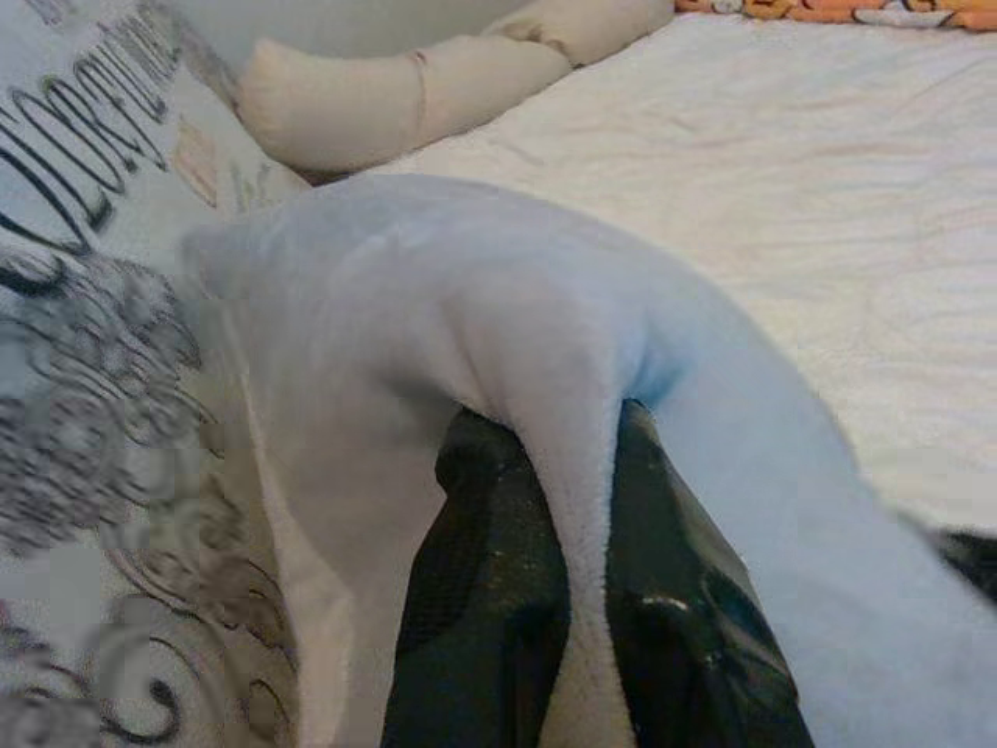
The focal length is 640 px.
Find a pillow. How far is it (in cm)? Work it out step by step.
Pixel: (320, 112)
Opposite edges: (239, 107), (519, 102)
Size in the image = √((519 - 239)² + (107 - 102)²) = 280 px
Physical size ≈ 40.9 cm
Distance from the camera = focal length × physical size / size in the image = 640 × 40.9 / 280 = 93.5 cm
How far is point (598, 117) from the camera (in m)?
0.850
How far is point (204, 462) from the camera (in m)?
0.226
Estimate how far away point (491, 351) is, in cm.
8.3
